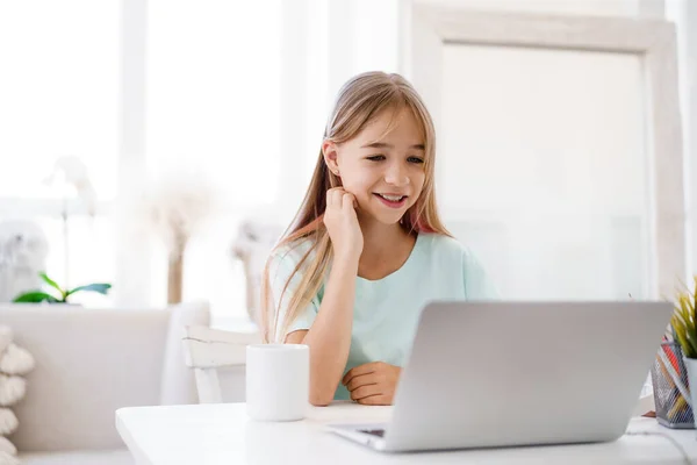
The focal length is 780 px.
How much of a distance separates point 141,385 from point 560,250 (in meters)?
1.68

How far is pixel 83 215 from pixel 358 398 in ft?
8.03

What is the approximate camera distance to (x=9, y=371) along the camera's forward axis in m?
2.14

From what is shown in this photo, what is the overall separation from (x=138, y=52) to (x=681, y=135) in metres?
2.27

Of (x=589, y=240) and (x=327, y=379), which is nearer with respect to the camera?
(x=327, y=379)

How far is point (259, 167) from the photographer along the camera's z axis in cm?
351

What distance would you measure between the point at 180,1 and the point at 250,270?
1253mm

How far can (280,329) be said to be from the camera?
131cm

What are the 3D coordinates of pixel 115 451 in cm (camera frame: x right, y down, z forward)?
(-66, 62, 221)

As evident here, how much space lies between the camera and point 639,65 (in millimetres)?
3125

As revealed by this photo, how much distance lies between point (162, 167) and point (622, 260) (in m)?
1.85

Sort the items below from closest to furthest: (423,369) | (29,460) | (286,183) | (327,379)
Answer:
(423,369) < (327,379) < (29,460) < (286,183)

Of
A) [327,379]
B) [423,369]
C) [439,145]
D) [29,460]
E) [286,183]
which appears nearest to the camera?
[423,369]

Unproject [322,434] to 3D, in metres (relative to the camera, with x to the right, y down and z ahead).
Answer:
(-0.03, 0.20, 0.77)

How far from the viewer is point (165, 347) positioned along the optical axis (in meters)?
2.34

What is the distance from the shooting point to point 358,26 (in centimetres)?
347

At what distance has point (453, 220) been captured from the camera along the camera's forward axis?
2.98 meters

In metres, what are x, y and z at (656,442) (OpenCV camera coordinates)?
(0.30, 0.21, 0.76)

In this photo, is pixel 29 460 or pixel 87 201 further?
pixel 87 201

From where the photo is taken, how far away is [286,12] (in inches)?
141

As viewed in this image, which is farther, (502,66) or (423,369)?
(502,66)

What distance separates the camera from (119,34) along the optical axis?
333 centimetres

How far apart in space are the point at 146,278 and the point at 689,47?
2.43m
